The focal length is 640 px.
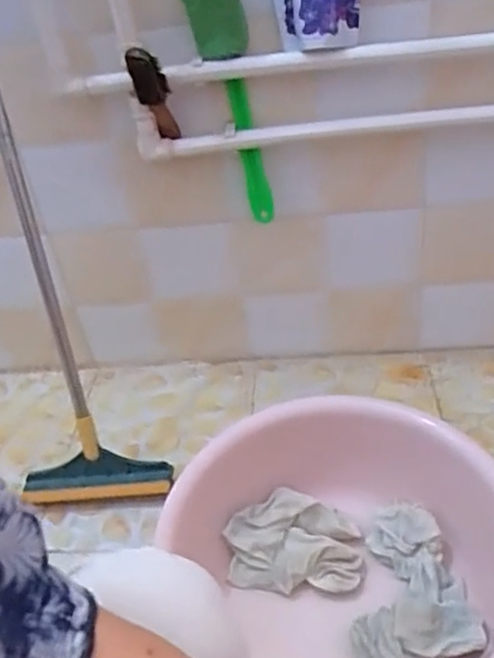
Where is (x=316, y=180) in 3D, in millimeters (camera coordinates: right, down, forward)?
(99, -212, 892)

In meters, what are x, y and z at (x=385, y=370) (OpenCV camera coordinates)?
(0.236, 0.070, 1.089)

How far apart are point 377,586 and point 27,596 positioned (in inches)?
24.09

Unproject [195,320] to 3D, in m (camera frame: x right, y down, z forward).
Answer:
(-0.088, -0.016, 1.092)

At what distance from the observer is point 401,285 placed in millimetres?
1029

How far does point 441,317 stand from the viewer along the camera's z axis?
41.90 inches

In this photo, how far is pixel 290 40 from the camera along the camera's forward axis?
77.0 cm

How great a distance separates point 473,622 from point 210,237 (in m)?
0.608

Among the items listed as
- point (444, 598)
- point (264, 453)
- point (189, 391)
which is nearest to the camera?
point (444, 598)

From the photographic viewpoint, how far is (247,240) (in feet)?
3.174

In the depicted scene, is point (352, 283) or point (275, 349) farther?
point (275, 349)

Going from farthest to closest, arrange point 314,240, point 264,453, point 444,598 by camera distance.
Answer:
point 314,240 > point 264,453 > point 444,598

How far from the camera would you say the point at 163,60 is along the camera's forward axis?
0.790m

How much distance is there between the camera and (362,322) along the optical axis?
108.7cm

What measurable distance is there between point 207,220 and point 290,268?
0.161m

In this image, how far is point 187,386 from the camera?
1.110m

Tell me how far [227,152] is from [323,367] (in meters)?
0.437

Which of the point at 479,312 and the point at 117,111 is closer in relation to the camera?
the point at 117,111

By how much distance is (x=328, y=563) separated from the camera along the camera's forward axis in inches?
31.69

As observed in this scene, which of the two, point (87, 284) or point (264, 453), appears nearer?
point (264, 453)

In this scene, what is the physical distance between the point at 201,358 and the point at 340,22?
618 mm

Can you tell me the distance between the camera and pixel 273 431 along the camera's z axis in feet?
2.801

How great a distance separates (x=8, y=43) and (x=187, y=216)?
1.071 feet
